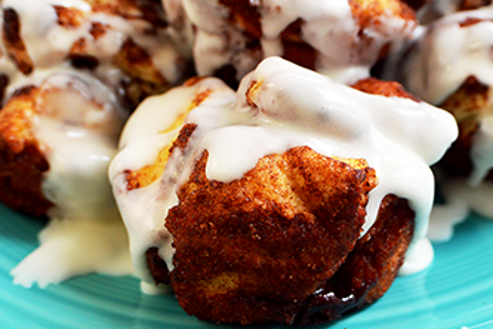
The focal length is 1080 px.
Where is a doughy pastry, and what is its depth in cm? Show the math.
Position in the image: (279, 191)
Endpoints: (119, 206), (430, 177)
Apparent size = √((430 − 119)² + (206 − 177)²) = 312 px
Actual size ≈ 7.3 cm
Distance = focal length × actual size ÷ apparent size = 1080 × 7.3 ÷ 312 = 25.3 cm
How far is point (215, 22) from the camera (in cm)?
28.6
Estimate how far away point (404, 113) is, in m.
0.264
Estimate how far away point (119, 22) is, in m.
0.304
